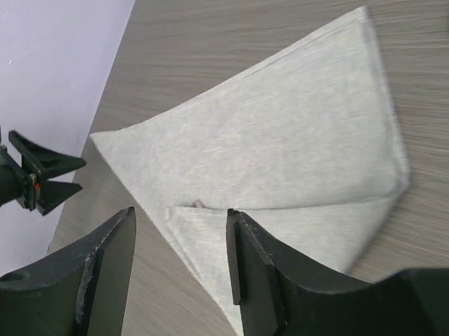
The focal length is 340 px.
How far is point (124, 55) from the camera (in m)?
0.656
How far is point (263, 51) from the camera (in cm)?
42.6
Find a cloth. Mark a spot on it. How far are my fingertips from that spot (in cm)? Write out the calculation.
Where the fingertips would meet: at (181, 220), depth ~ 14.9 cm
Cloth: at (292, 143), depth ~ 37.0 cm
Ahead = object depth - fingertip depth = 37.0 - 14.9 = 22.1 cm
Right of the fingertips ~ 11.8 cm
Down from the fingertips ~ -5.8 cm
Straight-line distance = sqrt(ahead**2 + right**2 + down**2) = sqrt(22.1**2 + 11.8**2 + (-5.8)**2) = 25.7 cm
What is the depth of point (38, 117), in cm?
68.2
